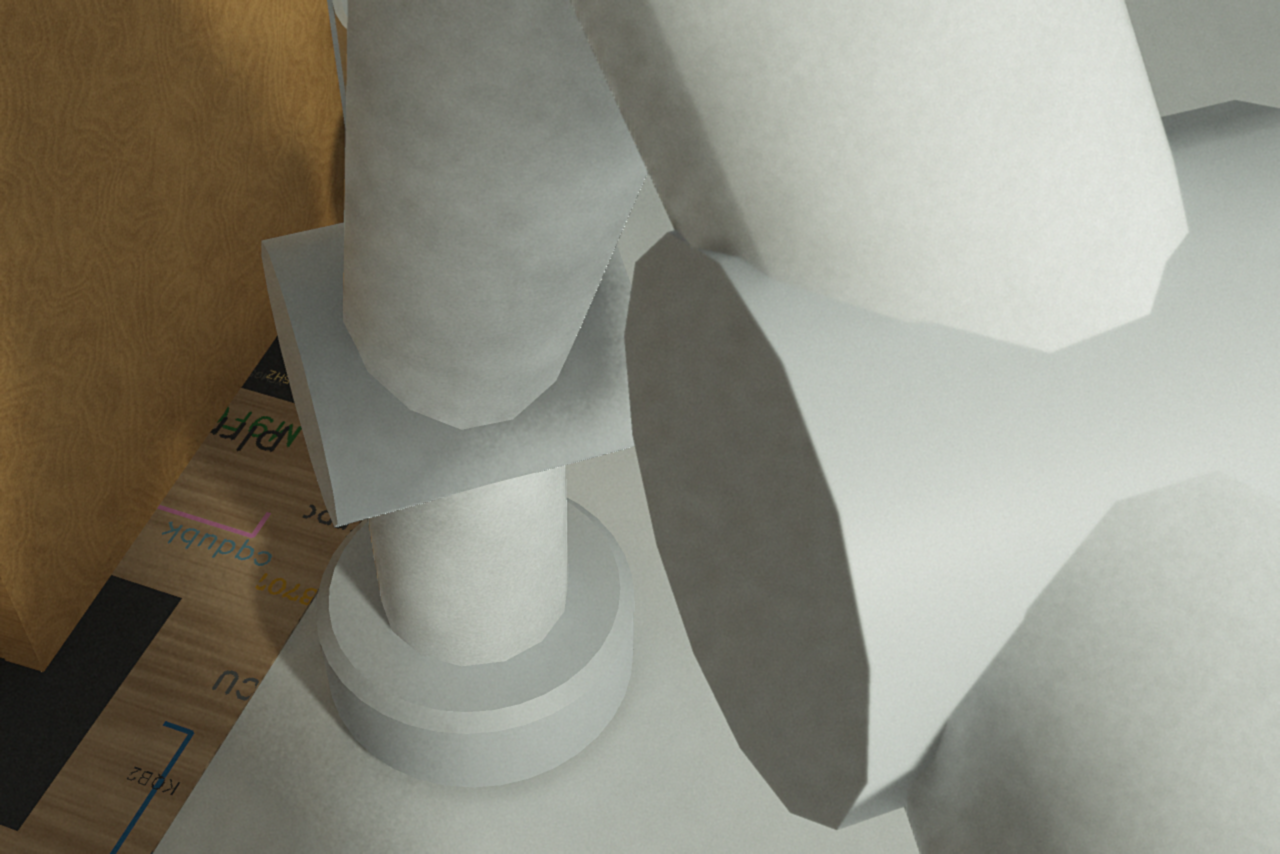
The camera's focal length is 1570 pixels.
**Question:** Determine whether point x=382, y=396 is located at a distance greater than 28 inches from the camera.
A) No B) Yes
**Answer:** A

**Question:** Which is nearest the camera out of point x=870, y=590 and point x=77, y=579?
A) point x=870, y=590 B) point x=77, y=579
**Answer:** A

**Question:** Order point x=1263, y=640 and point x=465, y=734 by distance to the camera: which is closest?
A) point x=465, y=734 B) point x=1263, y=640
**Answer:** B

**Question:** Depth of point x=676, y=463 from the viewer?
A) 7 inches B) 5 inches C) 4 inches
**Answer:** A

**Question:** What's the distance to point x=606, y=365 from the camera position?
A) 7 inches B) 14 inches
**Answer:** B

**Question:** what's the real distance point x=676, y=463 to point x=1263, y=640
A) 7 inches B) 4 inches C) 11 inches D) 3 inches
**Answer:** D

